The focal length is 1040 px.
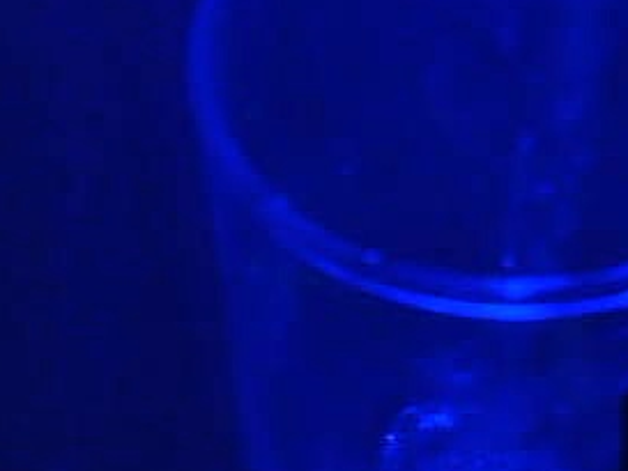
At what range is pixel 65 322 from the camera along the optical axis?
0.359 metres

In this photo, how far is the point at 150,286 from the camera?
14.20 inches

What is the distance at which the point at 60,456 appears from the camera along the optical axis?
332mm

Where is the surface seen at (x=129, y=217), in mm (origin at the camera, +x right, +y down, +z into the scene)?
(-65, -7, 379)

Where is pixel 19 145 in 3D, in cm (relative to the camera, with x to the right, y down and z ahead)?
(-11.1, -3.4, 40.9)

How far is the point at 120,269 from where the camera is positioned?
14.44 inches

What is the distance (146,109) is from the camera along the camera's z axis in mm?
407

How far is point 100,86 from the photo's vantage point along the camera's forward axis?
0.419m

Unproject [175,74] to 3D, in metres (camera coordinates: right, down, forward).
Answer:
(-0.054, -0.064, 0.415)

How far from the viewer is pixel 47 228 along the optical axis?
15.08 inches

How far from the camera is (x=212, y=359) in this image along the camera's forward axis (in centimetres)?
34.0

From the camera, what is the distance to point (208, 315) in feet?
1.147
